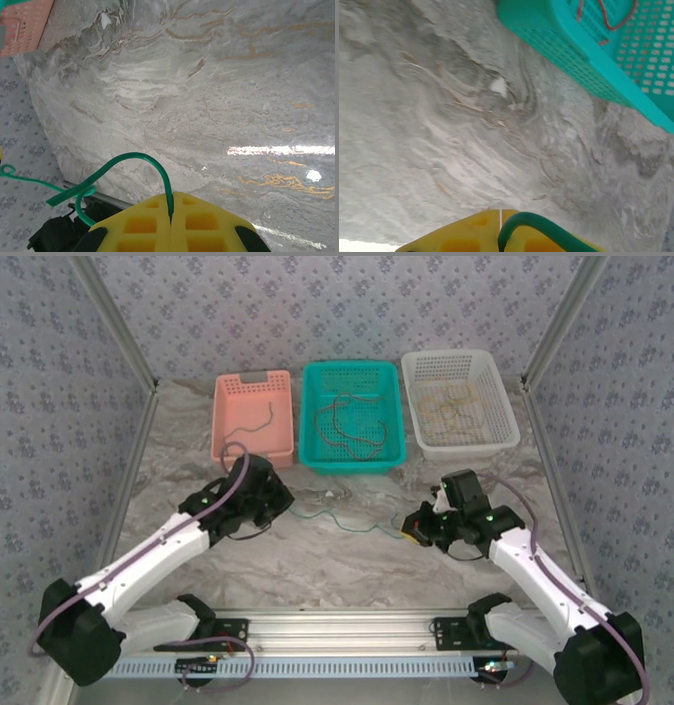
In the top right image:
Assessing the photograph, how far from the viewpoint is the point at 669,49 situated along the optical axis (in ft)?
1.11

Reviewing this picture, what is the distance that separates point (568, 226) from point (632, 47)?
261 millimetres

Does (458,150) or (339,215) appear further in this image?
(458,150)

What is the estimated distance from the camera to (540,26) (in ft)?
0.69

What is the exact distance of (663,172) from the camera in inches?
22.42

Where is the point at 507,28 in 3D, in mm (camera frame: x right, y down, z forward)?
(1, -98, 266)

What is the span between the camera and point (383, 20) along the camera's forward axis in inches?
7.60

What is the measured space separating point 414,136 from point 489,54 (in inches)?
4.18

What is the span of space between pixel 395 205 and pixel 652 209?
0.53m

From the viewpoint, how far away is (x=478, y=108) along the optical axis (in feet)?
0.84

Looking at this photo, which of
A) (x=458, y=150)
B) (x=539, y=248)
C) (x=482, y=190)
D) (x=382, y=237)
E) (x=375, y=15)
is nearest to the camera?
(x=539, y=248)

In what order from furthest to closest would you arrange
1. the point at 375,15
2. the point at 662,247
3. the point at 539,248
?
1. the point at 662,247
2. the point at 375,15
3. the point at 539,248

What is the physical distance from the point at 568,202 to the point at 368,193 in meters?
0.26

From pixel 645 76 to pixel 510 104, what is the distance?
18.9 centimetres

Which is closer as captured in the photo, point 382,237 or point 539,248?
point 539,248

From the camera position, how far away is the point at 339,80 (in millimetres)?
180

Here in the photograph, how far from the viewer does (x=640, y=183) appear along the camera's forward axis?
0.50m

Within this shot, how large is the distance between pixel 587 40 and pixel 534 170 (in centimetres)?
17.8

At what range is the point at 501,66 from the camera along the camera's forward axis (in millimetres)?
268

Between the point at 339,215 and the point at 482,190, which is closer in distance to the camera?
the point at 339,215

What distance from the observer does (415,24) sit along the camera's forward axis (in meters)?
0.21

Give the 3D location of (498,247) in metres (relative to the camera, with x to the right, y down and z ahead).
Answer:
(-0.002, 0.030, 0.066)

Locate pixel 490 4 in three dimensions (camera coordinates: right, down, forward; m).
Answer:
(-0.015, -0.115, 0.250)
